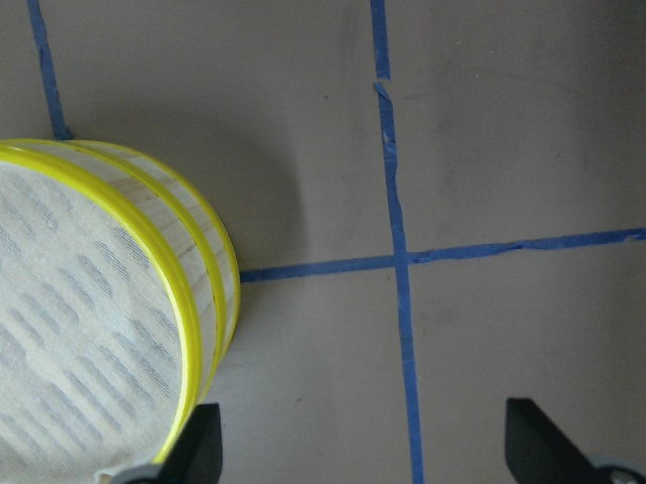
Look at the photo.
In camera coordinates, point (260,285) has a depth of 37.0 centimeters.
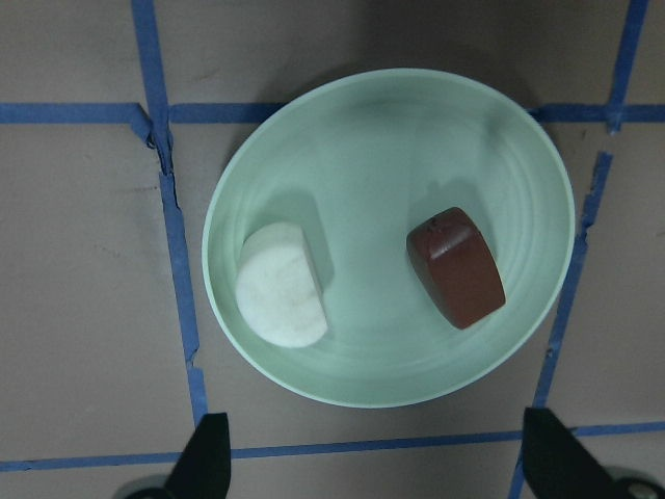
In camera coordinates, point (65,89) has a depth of 22.7 centimeters.
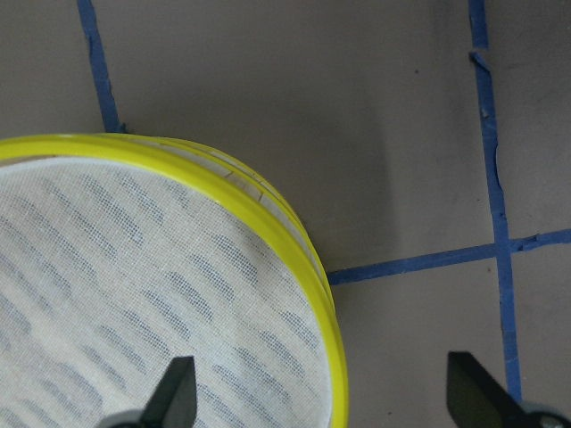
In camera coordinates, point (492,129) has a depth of 27.2 centimeters.
